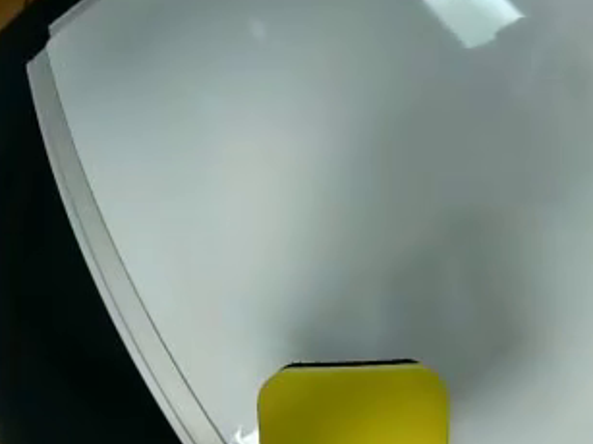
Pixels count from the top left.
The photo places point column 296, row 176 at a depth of 0.174 m.
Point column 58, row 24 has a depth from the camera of 0.228 m.
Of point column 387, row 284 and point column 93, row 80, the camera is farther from point column 93, row 80.
